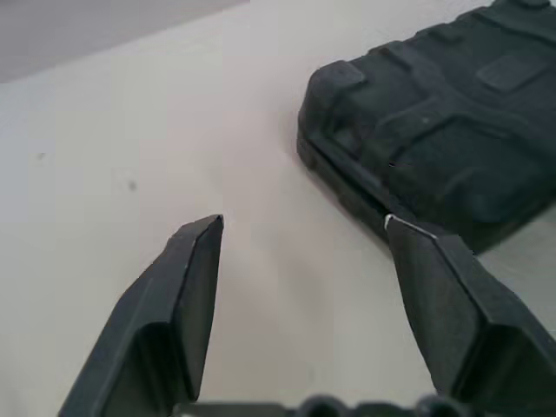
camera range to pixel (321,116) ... 192 millimetres
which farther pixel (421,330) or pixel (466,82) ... pixel (466,82)
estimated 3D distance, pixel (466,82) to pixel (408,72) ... 31 millimetres
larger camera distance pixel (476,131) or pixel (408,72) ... pixel (408,72)
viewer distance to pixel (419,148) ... 163 millimetres
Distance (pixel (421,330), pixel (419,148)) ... 107 millimetres
